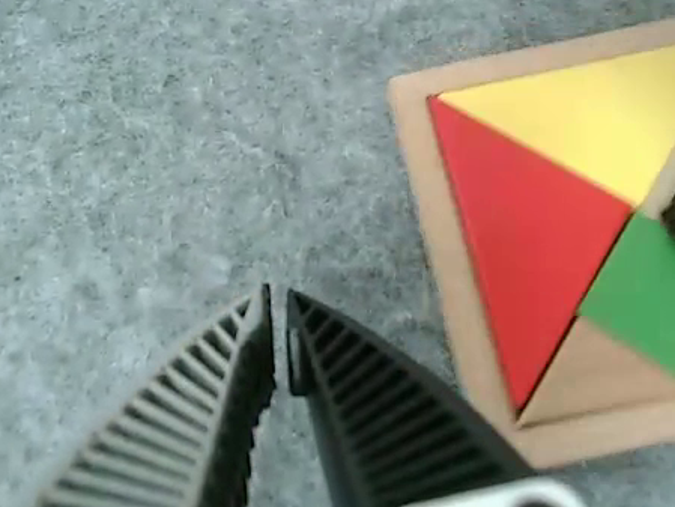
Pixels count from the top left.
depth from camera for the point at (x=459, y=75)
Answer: 7.9 inches
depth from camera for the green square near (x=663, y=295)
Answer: 7.2 inches
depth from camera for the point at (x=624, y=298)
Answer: 7.2 inches
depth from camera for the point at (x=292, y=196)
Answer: 7.7 inches
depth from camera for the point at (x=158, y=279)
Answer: 7.4 inches
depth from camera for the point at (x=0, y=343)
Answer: 7.2 inches
